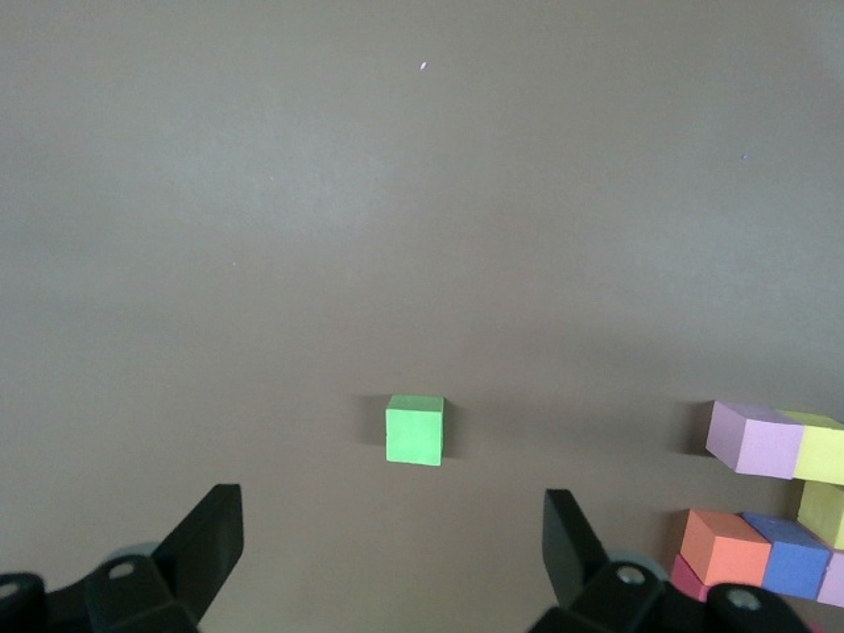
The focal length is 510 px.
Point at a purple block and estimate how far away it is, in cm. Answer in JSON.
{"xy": [752, 438], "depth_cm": 52.7}
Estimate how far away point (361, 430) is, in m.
0.612
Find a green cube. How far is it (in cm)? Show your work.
Position in the image: (414, 416)
Edge pixels: (413, 463), (415, 395)
Apparent size = √((415 - 413)² + (463 - 395)²) = 68 px
Real size ≈ 7.5 cm
Depth = focal length × real size / apparent size = 510 × 7.5 / 68 = 56.2 cm
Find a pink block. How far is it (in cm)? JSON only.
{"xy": [687, 576], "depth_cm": 58.7}
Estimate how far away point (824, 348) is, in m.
0.572
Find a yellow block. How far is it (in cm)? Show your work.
Position in the image: (822, 449)
Edge pixels: (812, 414), (812, 480)
Apparent size = 480 - 414 = 66 px
Real size ≈ 7.1 cm
Depth = focal length × real size / apparent size = 510 × 7.1 / 66 = 54.9 cm
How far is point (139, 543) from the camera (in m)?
0.649
